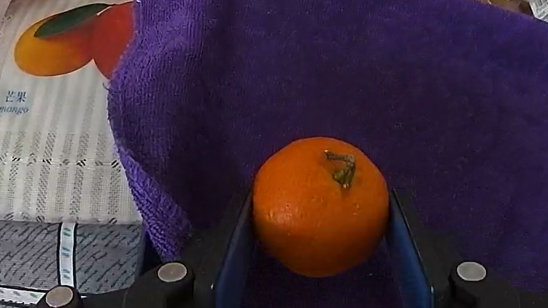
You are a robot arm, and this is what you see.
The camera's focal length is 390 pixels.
The orange at (321, 198) measures 37 mm across.
Looking at the purple terry towel and the orange at (321, 198), what sits nearer the lens is the orange.
The straight-line distance between the purple terry towel at (517, 130) and the orange at (321, 198) is 130 mm.
